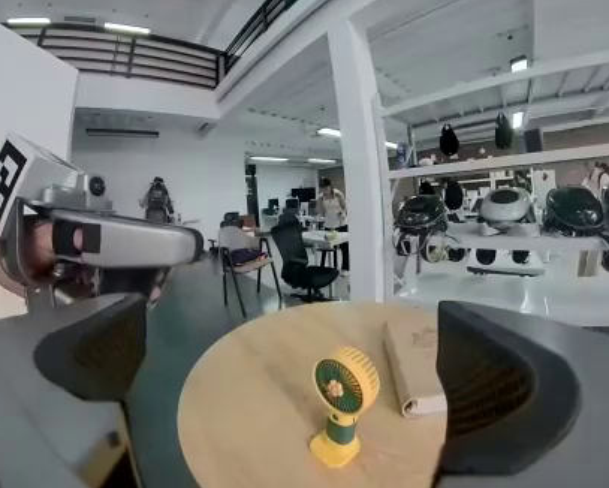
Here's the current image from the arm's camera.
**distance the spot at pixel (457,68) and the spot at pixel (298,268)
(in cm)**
323 cm.

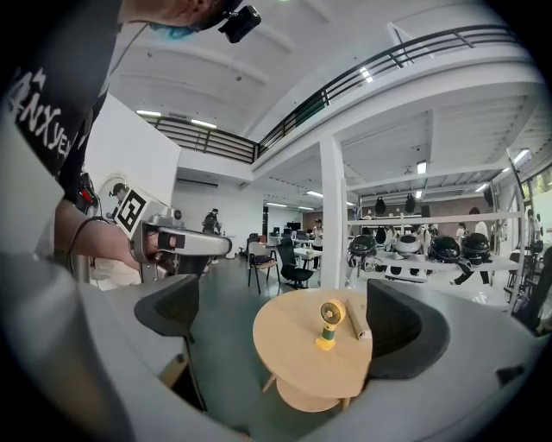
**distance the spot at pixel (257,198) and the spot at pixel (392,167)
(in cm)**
444 cm.

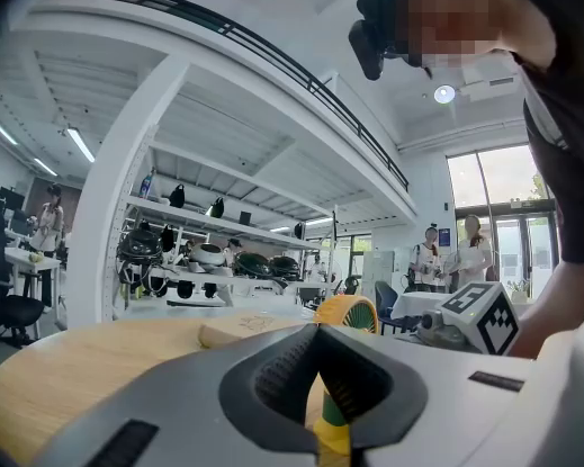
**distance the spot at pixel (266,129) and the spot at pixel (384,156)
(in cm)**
283 cm.

